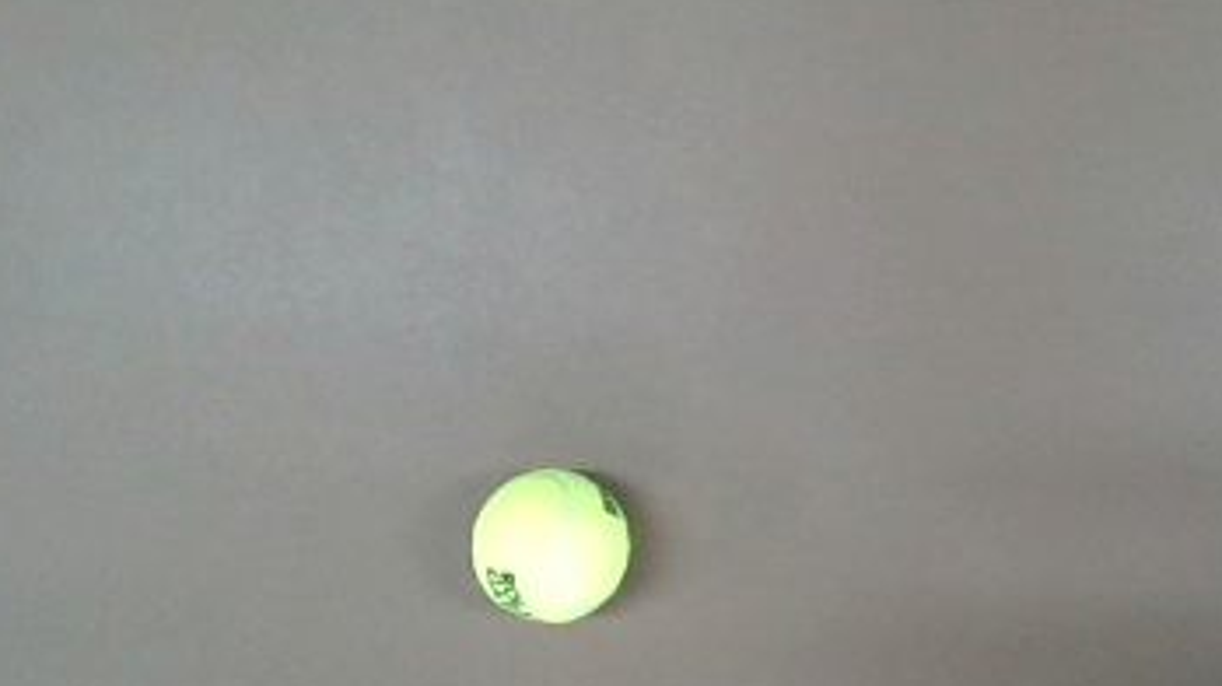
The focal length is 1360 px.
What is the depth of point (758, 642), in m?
0.641
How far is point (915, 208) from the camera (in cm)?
62.3
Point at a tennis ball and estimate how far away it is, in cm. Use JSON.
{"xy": [551, 530], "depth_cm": 58.2}
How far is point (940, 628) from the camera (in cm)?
64.0
